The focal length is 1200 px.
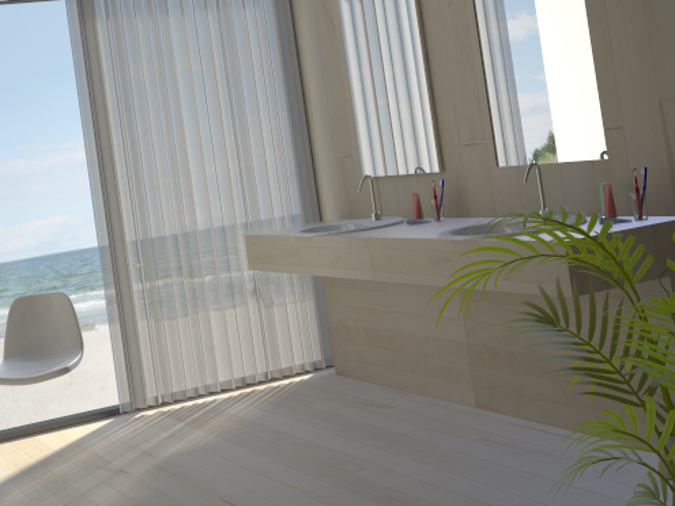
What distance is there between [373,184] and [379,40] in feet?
2.37

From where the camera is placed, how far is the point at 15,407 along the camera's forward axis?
616 inches

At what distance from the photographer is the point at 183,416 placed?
567 cm

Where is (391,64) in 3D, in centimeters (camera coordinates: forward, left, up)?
(548, -25, 86)

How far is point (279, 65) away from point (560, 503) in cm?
301

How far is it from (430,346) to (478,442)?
0.82 m

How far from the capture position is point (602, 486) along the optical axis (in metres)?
3.97

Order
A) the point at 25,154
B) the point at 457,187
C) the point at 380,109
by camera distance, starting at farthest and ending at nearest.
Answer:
the point at 25,154
the point at 380,109
the point at 457,187

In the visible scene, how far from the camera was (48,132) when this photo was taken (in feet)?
51.1

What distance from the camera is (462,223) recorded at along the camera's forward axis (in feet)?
16.3

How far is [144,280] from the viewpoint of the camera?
230 inches

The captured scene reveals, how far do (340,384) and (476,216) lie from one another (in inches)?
50.2

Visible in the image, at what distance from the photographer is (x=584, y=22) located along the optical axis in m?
4.38

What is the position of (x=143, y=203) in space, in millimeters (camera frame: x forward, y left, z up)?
(5787, 936, 236)

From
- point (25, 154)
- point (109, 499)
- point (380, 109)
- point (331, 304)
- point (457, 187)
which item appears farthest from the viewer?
point (25, 154)

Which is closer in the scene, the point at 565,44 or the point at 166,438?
the point at 565,44

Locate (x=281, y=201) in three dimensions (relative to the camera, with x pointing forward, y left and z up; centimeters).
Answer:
(614, 29, 26)

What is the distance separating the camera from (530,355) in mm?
4793

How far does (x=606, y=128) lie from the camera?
4.38m

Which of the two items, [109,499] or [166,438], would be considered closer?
[109,499]

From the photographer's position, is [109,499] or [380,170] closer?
[109,499]

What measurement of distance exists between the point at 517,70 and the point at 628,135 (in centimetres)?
62

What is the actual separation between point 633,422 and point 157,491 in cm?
242
